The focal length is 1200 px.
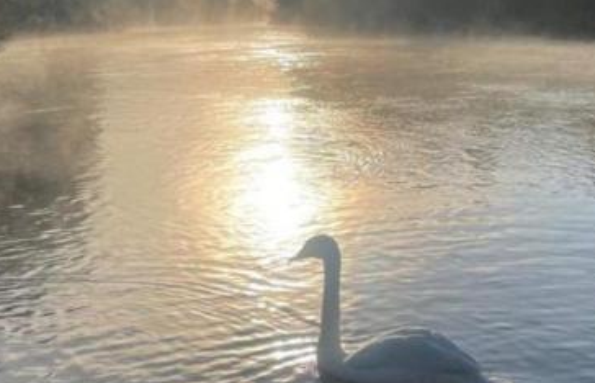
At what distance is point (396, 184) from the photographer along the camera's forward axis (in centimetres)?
2042

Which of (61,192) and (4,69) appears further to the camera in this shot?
(4,69)

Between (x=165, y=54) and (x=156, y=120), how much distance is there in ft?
108

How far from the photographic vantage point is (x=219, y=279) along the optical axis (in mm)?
14173

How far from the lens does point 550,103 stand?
107 ft

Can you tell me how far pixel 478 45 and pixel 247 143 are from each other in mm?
41820

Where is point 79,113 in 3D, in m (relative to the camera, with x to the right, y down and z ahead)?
(-6.07, -2.15, 33.67)

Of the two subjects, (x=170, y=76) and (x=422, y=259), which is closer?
(x=422, y=259)

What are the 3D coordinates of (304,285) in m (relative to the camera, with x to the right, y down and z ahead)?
(0.09, 1.08, 13.80)

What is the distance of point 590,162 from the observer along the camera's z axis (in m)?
22.3

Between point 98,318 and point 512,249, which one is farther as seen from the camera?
point 512,249

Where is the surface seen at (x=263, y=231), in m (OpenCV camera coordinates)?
(-0.47, 0.56, 16.88)

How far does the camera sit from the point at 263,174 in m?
22.0

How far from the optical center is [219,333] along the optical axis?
12.1m

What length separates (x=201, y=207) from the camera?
18.9 m

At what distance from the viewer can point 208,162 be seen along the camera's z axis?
23601 millimetres

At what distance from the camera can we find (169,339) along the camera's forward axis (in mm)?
11947

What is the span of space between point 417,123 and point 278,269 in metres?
15.1

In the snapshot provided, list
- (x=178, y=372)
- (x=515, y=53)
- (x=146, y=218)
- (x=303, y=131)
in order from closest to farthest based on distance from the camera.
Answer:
(x=178, y=372) → (x=146, y=218) → (x=303, y=131) → (x=515, y=53)

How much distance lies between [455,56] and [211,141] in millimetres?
30896

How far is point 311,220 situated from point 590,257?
14.3ft

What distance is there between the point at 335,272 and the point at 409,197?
790 centimetres

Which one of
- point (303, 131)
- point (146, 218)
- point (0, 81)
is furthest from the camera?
point (0, 81)
